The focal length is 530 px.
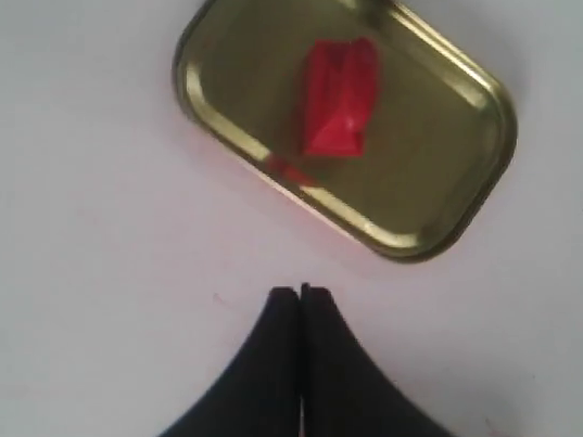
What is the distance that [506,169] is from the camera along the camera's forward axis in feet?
0.760

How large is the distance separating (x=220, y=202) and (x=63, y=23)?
9.2 cm

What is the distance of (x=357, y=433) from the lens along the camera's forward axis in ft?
0.221

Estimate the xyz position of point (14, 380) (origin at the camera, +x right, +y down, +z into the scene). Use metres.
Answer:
(-0.109, 0.063, 0.217)

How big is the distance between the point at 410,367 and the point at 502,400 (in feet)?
0.144

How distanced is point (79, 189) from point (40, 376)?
0.248 feet

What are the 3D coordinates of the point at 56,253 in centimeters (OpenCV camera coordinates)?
(-9.3, 1.4, 21.5)

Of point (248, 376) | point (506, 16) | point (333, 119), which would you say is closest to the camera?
point (248, 376)

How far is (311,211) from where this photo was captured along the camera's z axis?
22.0 centimetres

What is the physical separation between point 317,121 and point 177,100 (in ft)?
0.186

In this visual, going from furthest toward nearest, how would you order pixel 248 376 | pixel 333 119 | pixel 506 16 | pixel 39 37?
pixel 506 16
pixel 39 37
pixel 333 119
pixel 248 376

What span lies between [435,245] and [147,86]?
13.5cm

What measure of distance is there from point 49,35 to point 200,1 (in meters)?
0.059

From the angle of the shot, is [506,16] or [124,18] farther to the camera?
[506,16]

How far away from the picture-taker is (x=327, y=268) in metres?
0.228

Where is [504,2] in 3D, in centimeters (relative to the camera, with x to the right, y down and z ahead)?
(9.1, -9.2, 22.5)

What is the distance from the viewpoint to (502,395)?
0.791 feet

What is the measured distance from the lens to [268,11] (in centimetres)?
20.5

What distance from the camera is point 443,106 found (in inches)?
8.56

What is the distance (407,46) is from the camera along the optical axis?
212 mm

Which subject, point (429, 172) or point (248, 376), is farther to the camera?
point (429, 172)

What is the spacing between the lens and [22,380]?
0.711 feet

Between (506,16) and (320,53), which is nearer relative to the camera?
(320,53)
